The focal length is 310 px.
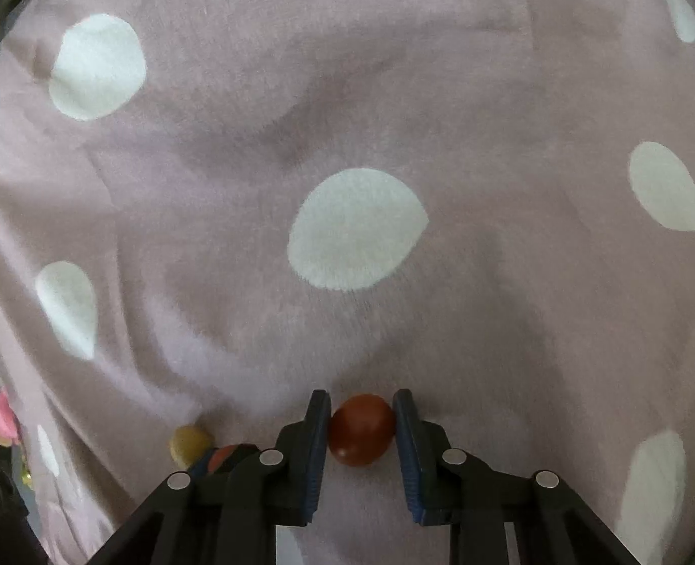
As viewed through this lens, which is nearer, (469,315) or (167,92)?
(469,315)

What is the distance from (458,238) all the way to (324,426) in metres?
0.08

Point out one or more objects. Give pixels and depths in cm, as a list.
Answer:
- yellow fruit (190,445): 11.3 cm

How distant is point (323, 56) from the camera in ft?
0.42

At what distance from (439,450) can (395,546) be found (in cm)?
5.1

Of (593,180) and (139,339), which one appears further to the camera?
(139,339)

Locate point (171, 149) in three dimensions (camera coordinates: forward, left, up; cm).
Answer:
(15.2, 10.5, 8.2)

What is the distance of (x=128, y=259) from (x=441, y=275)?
173 millimetres

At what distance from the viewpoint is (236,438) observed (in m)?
0.13

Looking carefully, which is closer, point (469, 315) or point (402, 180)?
point (469, 315)

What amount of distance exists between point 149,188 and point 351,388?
0.17 m

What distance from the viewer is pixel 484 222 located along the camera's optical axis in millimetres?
105

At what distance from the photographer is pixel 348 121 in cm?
15.4

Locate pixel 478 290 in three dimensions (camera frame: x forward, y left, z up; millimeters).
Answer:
(103, -46, -2)

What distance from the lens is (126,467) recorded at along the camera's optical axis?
132 millimetres

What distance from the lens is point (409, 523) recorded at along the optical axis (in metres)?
0.09

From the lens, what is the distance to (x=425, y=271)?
116mm

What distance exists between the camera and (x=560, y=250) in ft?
0.32
